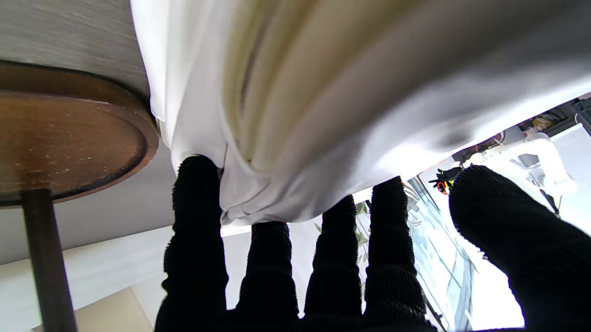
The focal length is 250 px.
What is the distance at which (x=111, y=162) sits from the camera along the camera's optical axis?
158 mm

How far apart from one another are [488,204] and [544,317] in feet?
0.084

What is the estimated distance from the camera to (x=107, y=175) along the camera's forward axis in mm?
169

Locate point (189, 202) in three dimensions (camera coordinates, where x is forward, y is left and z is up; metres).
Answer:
(0.089, 0.039, -0.014)

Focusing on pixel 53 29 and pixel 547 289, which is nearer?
pixel 547 289

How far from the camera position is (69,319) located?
0.142 m

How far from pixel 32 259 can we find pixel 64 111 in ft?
0.333

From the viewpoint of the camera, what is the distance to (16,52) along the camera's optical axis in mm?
92

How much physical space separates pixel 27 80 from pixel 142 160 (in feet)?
0.267

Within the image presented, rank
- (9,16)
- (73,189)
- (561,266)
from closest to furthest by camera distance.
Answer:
1. (561,266)
2. (9,16)
3. (73,189)

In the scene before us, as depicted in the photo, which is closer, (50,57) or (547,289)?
(547,289)

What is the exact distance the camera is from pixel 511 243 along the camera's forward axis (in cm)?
5.8

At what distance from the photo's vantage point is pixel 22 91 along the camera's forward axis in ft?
0.307

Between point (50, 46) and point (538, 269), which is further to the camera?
point (50, 46)

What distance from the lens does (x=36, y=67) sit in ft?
0.323

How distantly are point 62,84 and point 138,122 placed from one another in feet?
0.120

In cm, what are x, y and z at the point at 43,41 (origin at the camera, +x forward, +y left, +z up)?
(9.3, 9.7, 4.6)

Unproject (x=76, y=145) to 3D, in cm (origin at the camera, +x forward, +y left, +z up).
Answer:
(13.1, 11.8, 1.0)

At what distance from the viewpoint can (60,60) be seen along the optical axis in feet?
0.334

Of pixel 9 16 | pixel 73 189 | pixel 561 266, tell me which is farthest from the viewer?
pixel 73 189

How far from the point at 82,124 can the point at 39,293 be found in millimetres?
105

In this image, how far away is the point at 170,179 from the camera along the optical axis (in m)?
0.258

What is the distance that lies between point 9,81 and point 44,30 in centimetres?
2.3
